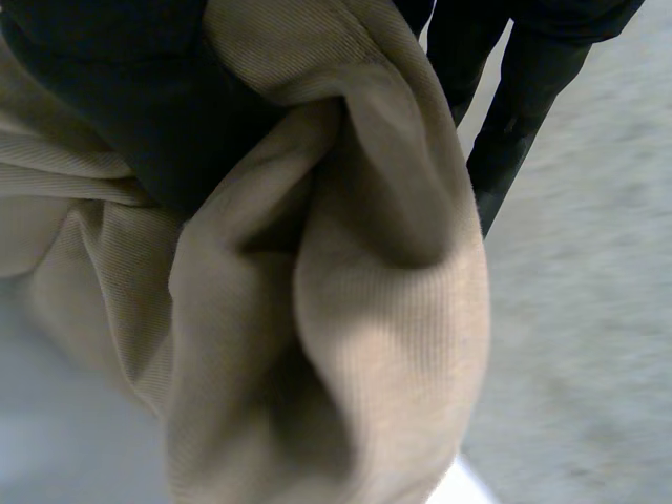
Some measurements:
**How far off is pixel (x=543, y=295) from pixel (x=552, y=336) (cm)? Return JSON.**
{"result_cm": 5.9}

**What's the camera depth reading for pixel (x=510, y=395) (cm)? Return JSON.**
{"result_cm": 60.7}

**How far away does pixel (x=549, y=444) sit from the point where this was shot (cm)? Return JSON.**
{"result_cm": 58.0}

